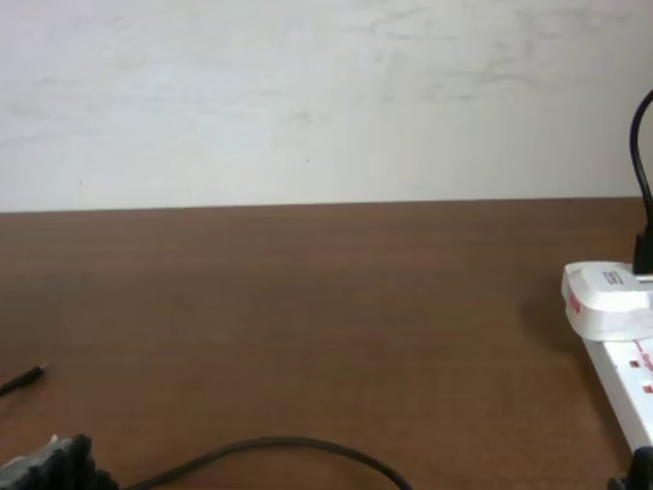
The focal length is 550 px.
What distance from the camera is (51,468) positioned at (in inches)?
3.26

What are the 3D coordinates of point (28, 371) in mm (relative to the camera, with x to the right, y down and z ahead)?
(-211, 91, 403)

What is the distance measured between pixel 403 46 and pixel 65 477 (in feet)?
1.750

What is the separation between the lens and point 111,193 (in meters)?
0.659

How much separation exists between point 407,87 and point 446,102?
44 millimetres

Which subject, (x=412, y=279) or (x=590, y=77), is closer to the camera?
(x=412, y=279)

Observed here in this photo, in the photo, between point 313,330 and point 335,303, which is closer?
point 313,330

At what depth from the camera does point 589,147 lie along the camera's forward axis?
0.577 meters

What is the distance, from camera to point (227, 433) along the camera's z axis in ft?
1.090

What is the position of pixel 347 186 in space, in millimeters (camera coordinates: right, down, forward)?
(26, -66, 626)

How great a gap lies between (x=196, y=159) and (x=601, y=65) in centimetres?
43.6

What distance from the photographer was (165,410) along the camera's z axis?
354mm

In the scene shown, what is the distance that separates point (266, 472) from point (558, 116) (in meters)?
0.461

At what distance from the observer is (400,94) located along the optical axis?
573 millimetres

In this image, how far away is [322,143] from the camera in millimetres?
606

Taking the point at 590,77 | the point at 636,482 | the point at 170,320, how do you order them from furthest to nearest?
the point at 590,77 → the point at 170,320 → the point at 636,482

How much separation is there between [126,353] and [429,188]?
1.187 feet

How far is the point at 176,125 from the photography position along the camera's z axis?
613mm

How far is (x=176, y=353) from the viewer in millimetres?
409

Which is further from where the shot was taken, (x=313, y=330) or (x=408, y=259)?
(x=408, y=259)

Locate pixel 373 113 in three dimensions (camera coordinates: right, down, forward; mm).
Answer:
(51, -138, 585)

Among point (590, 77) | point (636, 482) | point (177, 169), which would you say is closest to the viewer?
point (636, 482)

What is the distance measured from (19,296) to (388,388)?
346 mm
